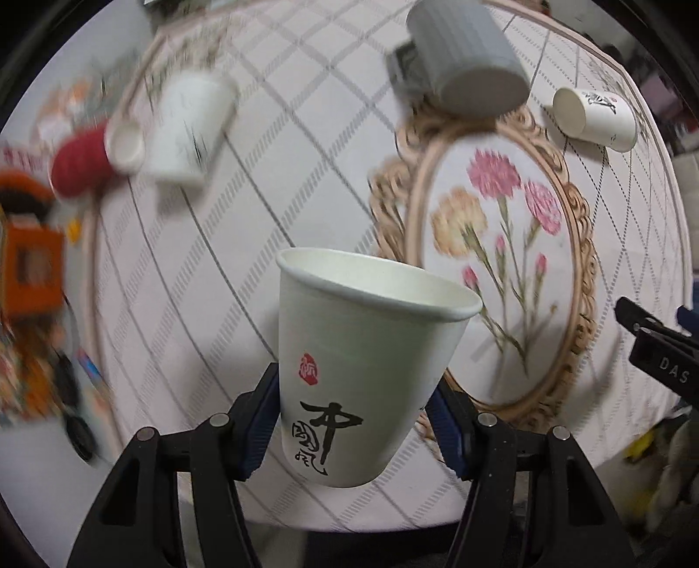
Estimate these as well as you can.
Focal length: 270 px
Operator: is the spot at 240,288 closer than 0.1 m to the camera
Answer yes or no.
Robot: No
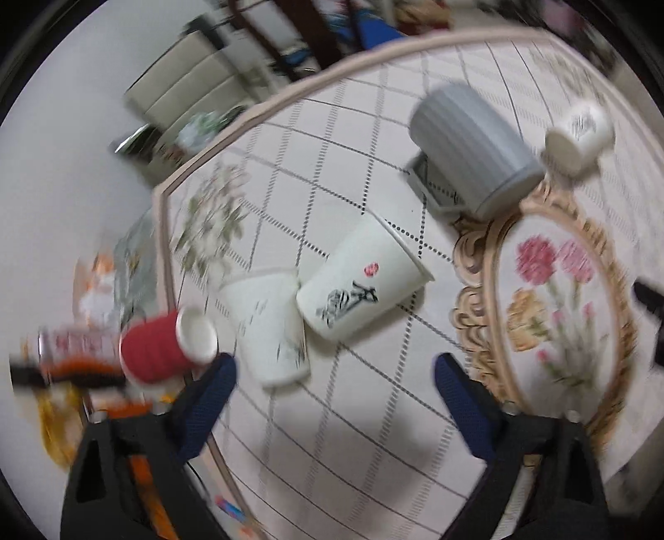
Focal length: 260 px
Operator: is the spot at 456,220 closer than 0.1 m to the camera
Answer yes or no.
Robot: No
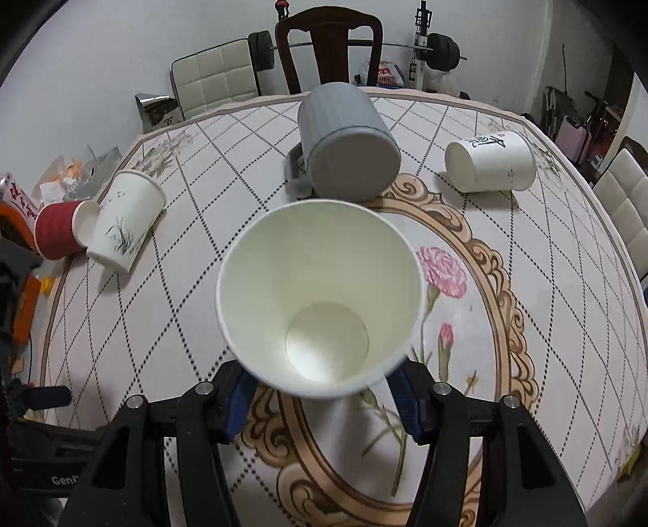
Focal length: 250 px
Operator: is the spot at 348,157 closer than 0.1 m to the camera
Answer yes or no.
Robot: No
